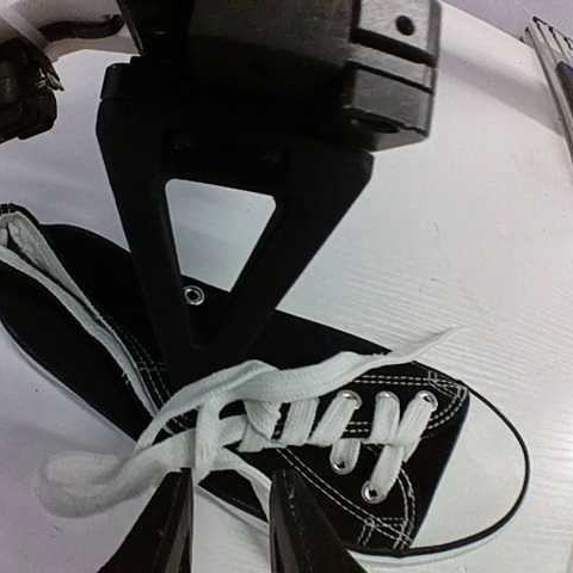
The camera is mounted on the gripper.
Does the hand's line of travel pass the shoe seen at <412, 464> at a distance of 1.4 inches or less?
no
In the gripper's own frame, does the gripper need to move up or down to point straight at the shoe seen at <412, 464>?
down
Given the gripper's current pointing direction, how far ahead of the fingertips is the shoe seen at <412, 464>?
2.6 centimeters
